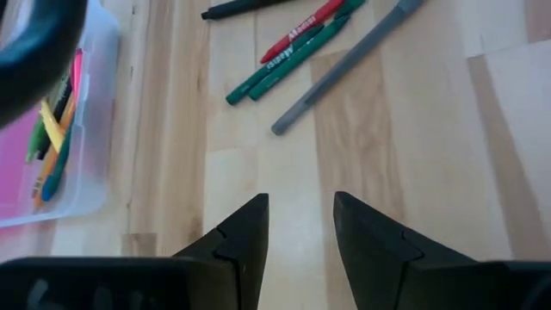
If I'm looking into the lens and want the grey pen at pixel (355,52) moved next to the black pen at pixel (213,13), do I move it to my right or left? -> right
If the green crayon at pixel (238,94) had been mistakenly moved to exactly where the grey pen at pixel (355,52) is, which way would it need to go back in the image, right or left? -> left
